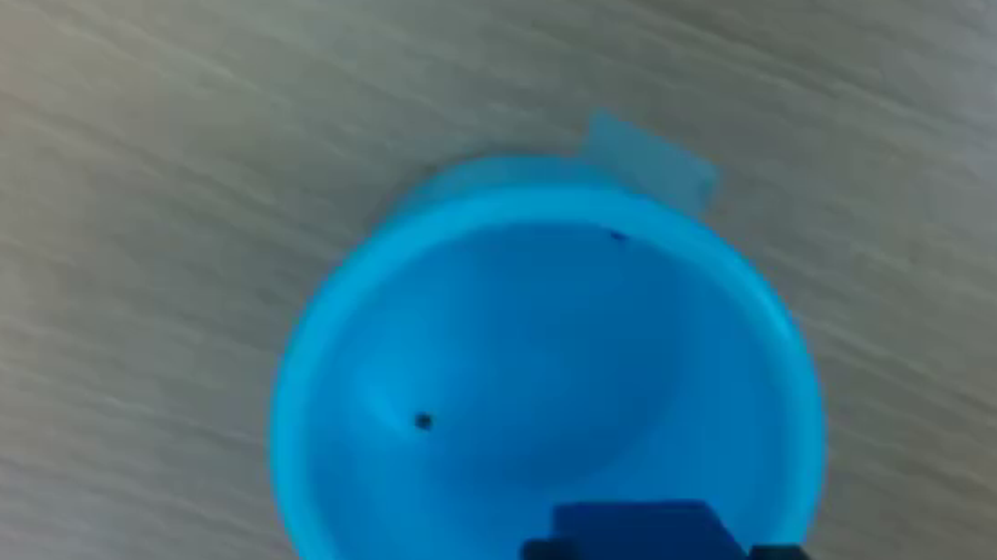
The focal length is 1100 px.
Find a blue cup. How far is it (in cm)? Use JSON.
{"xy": [542, 339], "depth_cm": 26.6}
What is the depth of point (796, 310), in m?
0.27
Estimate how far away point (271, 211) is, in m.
0.27
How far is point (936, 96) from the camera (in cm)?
25.9
